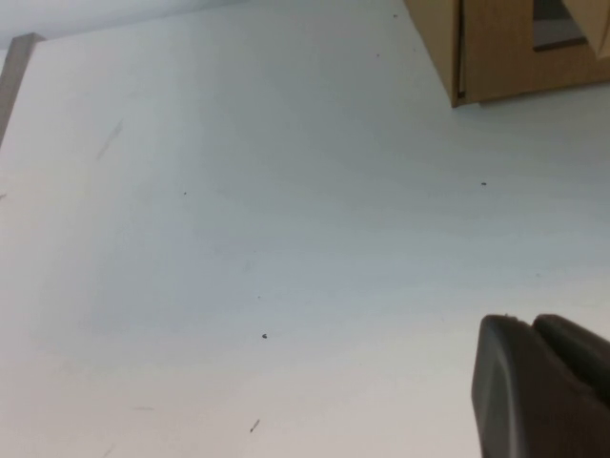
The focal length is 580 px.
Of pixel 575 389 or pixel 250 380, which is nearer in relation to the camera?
pixel 575 389

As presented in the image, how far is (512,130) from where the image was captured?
1.182 ft

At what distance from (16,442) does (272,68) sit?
315 mm

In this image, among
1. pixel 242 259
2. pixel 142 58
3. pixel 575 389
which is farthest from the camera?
pixel 142 58

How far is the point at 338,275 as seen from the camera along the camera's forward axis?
0.308m

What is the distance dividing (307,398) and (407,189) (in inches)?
5.60

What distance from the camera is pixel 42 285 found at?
34.5 cm

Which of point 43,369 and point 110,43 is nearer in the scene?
point 43,369

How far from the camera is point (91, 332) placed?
314 mm

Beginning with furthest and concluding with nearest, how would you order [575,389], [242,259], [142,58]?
[142,58] > [242,259] > [575,389]

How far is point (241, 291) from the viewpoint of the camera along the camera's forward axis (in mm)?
312

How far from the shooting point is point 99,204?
38.8cm

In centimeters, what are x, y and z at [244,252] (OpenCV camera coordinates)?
(-3.1, 0.9, 33.2)

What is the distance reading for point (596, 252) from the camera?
285mm

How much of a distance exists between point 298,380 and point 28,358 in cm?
14.9

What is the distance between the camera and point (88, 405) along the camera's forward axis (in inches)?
11.26

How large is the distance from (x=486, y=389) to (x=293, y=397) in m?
0.169

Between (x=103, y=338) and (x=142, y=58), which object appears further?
(x=142, y=58)

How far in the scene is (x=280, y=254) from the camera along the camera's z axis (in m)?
0.325

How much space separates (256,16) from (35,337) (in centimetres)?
33.9

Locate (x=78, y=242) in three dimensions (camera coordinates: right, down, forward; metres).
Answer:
(-0.138, 0.004, 0.365)

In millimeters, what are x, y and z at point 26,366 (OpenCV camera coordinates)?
(-144, 69, 308)

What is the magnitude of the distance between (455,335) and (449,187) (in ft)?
0.334
